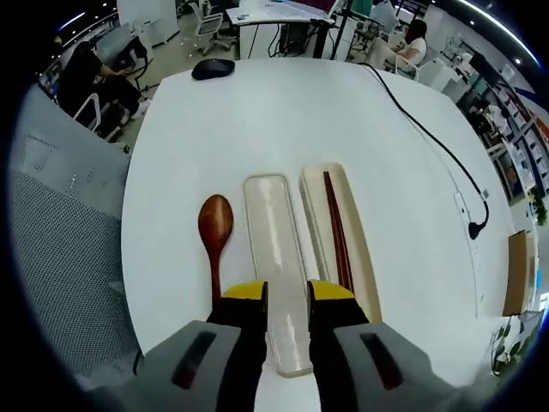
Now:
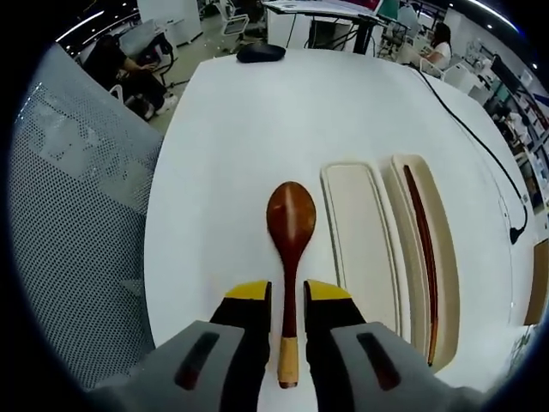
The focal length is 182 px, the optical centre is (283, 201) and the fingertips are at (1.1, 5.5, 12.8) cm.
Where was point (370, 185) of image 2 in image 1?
[283, 194]
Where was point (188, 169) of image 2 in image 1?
[148, 182]
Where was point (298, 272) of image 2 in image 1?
[220, 271]
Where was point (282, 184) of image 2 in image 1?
[210, 196]
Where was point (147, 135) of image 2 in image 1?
[116, 152]
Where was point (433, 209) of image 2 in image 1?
[350, 212]
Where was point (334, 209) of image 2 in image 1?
[250, 216]
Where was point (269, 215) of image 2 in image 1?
[200, 222]
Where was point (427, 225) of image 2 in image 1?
[342, 227]
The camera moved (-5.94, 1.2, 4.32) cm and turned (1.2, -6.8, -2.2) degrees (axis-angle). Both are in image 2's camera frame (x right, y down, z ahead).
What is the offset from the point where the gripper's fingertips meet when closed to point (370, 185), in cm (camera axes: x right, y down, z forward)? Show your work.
In image 1: (283, 194)
Lens distortion: too large to triangulate
Depth by eye ≈ 16.5 cm
Right of the camera ≈ 8.5 cm
Down from the camera ≈ -1.5 cm
Offset = (right, down, depth) - fingertips = (8.5, -1.5, 16.5) - (1.1, 5.5, 12.8) = (7.4, -7.0, 3.7) cm
Would the fingertips close on that exact spot? no
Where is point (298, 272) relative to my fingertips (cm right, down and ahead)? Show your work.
In image 1: (220, 271)
Lens distortion: too large to triangulate
Depth by eye ≈ 13.4 cm
Right of the camera ≈ 1.1 cm
Down from the camera ≈ 5.6 cm
Offset = (right, down, depth) - fingertips = (1.1, 5.6, 13.4) - (1.1, 5.5, 12.8) = (0.0, 0.1, 0.6) cm
Would the fingertips close on that exact spot? maybe
